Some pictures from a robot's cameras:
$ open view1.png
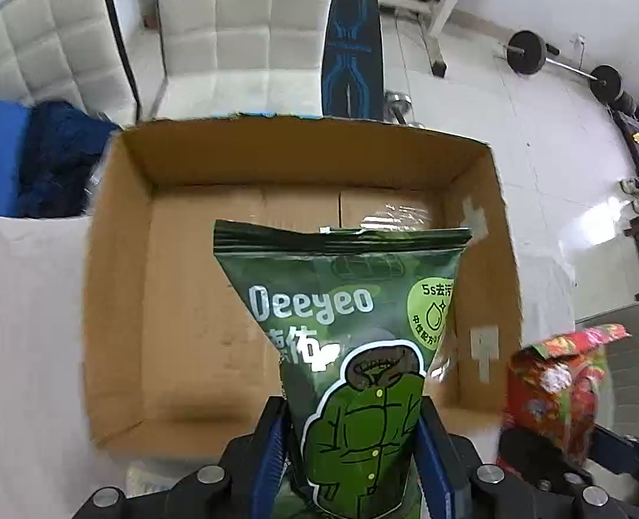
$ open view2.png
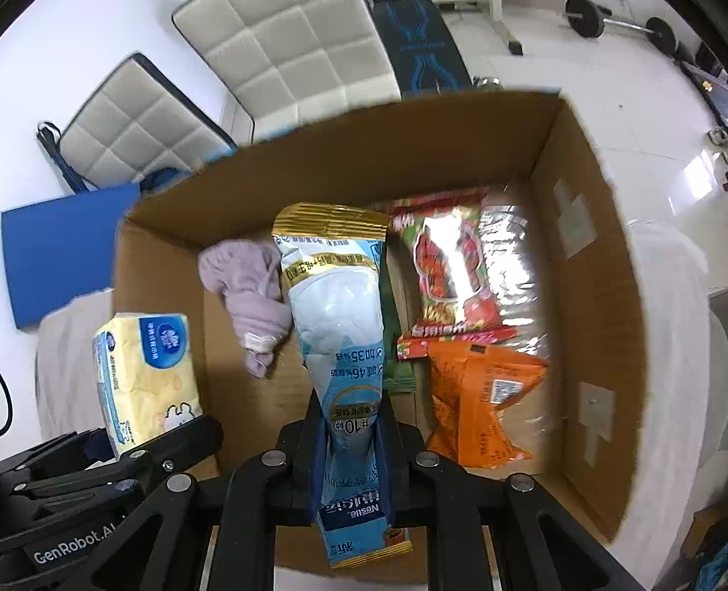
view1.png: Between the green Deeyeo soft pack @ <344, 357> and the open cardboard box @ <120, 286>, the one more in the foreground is the green Deeyeo soft pack.
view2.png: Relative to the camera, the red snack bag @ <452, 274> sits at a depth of 22.8 cm.
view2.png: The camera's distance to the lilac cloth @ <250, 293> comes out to 25.8 cm.
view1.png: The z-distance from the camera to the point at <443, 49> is 161.3 cm.
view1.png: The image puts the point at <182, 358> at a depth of 30.6 cm.
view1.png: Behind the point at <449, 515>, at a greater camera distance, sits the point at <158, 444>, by 17.5 cm.
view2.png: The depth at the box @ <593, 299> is 16.4 cm.
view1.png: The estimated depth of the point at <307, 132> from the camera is 30.3 cm.
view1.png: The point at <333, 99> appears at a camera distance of 118.7 cm.
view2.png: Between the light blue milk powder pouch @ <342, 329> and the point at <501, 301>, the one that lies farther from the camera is the point at <501, 301>.
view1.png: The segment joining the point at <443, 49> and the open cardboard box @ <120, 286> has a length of 193.5 cm.
